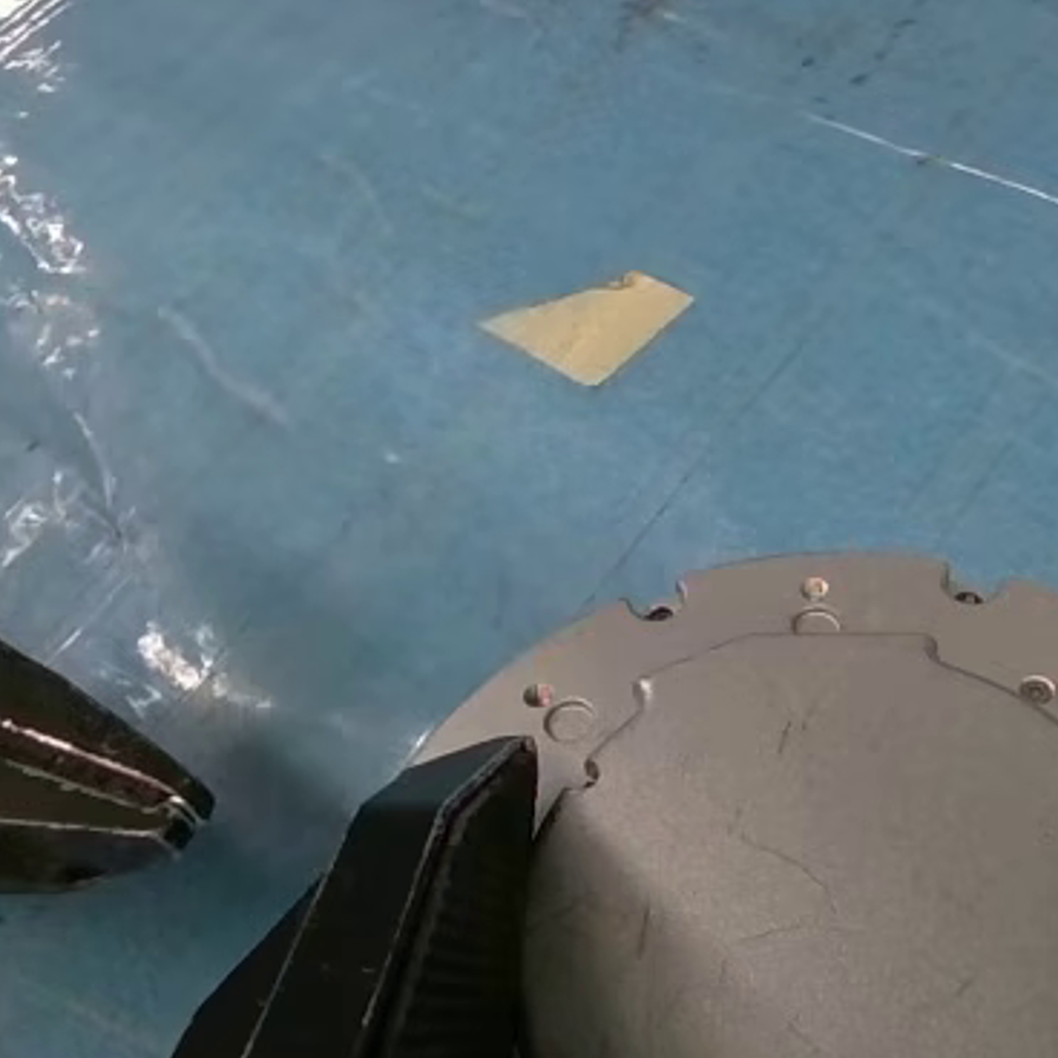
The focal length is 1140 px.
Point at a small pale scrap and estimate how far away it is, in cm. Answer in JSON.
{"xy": [585, 332], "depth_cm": 19.5}
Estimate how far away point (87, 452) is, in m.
0.208
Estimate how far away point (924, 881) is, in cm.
9.1
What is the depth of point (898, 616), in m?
0.116
